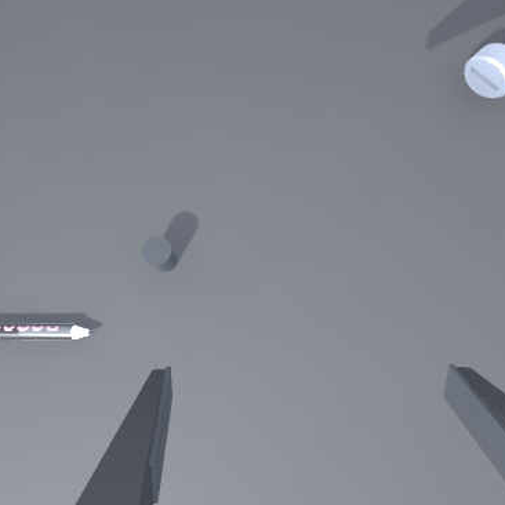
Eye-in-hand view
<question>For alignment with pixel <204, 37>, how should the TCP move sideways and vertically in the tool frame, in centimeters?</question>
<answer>Before approaching pixel <204, 37>, the arm must first move 3.3 cm left and 10.9 cm up.</answer>
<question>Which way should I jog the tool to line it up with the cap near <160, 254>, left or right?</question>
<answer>With respect to the fingers, the cap near <160, 254> is located on the left.</answer>
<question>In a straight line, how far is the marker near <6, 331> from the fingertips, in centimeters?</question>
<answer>The gap between the jaw tips and the marker near <6, 331> is about 30.4 cm.</answer>
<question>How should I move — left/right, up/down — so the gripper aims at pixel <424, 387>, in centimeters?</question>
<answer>The gripper is lined up with pixel <424, 387> once it moves 12.5 cm right and 13.2 cm down.</answer>
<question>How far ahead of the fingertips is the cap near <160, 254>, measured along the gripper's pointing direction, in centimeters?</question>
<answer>The approach-axis offset between the TCP and the cap near <160, 254> is 22.0 cm.</answer>
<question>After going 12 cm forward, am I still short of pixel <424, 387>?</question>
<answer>Yes.</answer>
